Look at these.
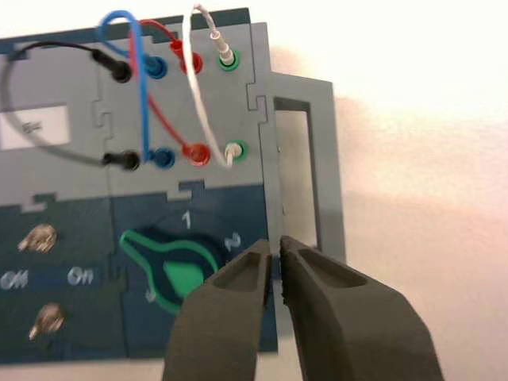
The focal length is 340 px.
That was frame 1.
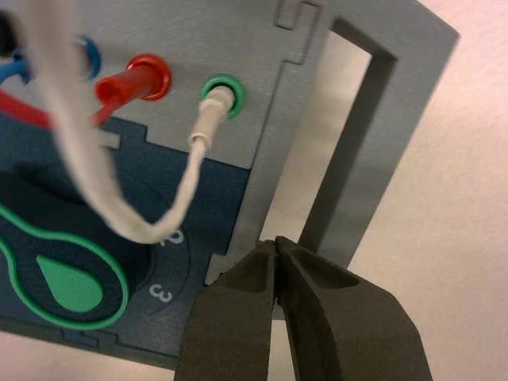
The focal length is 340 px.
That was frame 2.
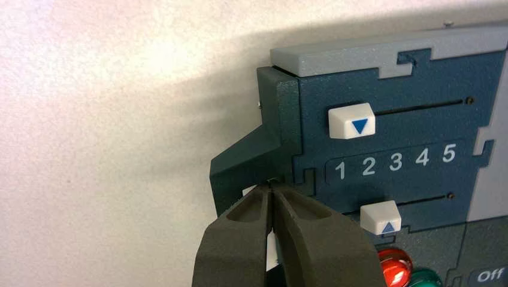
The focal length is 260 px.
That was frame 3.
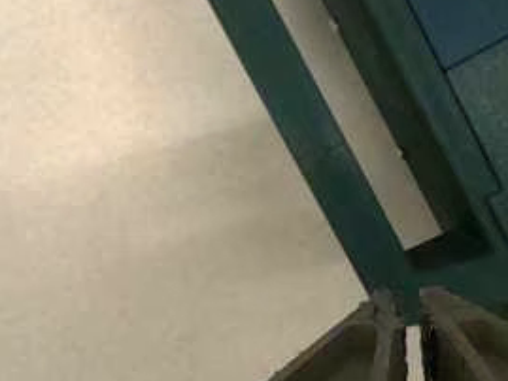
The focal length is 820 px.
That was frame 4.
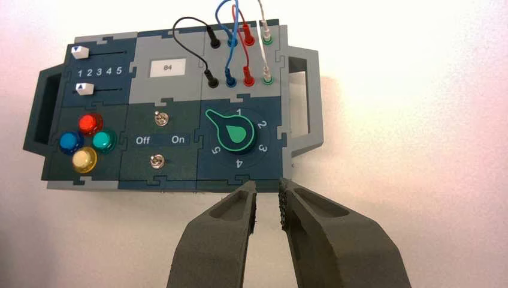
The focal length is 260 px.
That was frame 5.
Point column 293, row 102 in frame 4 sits 22.7 cm from the camera.
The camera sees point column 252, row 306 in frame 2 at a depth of 7.8 cm.
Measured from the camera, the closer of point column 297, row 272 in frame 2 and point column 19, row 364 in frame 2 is point column 297, row 272 in frame 2.
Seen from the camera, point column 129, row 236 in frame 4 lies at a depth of 31.4 cm.
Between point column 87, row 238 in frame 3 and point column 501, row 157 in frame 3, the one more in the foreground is point column 501, row 157 in frame 3.
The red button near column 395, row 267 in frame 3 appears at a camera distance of 15.5 cm.
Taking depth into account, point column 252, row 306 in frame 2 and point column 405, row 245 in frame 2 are 18.1 cm apart.
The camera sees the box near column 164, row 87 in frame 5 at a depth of 33.4 cm.
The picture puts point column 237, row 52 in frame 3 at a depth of 17.2 cm.
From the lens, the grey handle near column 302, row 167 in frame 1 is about 29.7 cm away.
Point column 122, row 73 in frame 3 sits 17.1 cm from the camera.
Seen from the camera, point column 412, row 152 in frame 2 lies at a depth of 20.1 cm.
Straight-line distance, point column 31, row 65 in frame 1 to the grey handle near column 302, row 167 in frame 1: 21.3 cm.
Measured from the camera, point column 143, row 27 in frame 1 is 21.6 cm away.
